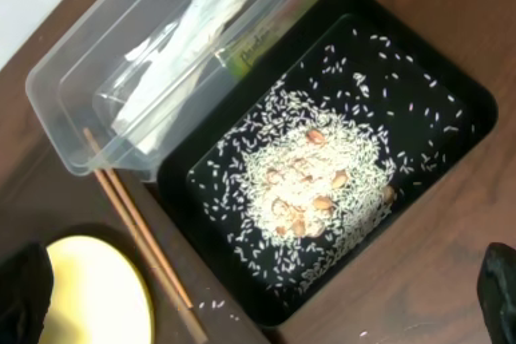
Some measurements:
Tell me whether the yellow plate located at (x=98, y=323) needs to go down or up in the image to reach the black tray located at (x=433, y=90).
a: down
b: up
b
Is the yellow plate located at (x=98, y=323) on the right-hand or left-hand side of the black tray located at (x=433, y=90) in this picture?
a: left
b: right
a
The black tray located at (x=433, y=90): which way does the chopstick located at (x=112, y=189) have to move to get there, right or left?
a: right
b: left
a
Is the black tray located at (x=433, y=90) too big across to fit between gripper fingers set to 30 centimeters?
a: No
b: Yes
a
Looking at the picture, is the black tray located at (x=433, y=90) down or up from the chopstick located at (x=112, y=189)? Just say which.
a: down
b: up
b
